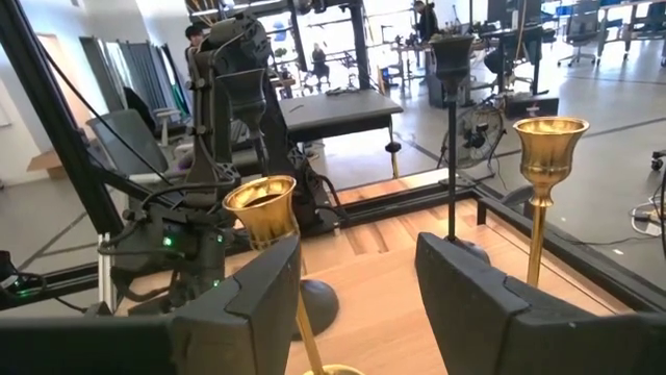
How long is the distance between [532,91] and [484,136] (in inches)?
82.57

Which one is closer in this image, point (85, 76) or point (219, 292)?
point (219, 292)

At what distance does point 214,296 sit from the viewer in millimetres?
65

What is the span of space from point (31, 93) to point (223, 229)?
0.379 meters

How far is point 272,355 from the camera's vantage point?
0.070 metres

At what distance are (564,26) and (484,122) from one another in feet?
10.468

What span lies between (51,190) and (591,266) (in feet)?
17.470

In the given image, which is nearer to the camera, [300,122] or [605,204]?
[300,122]

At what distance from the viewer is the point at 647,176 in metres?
2.285

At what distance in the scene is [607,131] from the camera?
3101 mm

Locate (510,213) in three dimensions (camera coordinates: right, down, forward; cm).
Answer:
(33.5, 4.4, 61.9)

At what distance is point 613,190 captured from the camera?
2.214 meters

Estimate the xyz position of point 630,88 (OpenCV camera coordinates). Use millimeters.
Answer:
(3701, -1245, 4090)

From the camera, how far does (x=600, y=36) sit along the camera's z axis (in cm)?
440.8

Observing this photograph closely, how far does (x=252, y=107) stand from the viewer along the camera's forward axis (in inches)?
8.93

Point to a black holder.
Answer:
(452, 146)

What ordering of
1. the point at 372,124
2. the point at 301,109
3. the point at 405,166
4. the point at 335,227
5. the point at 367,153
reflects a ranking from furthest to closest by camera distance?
the point at 367,153 > the point at 405,166 > the point at 301,109 > the point at 372,124 > the point at 335,227

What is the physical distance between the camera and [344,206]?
0.764 metres
